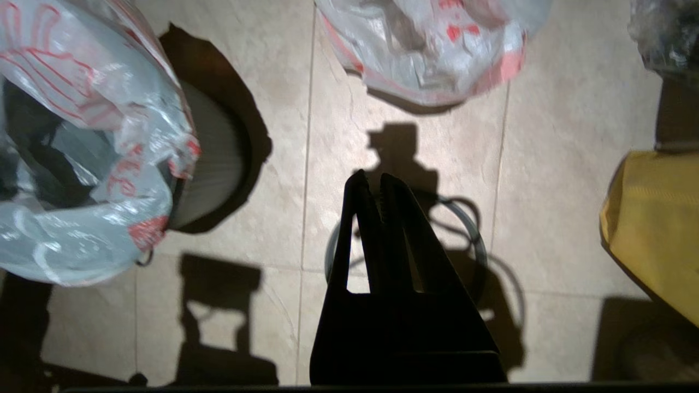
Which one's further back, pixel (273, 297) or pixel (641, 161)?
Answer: Pixel (273, 297).
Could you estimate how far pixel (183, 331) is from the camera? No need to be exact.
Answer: 639 mm.
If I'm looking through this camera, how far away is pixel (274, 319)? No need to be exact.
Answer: 615 mm.
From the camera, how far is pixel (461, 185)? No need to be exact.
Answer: 555 mm.
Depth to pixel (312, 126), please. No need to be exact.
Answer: 572 mm.
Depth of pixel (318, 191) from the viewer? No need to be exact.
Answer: 582 mm.
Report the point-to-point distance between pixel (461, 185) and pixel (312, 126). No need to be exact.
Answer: 254 mm.
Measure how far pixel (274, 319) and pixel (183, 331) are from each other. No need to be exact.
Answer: 174 mm.
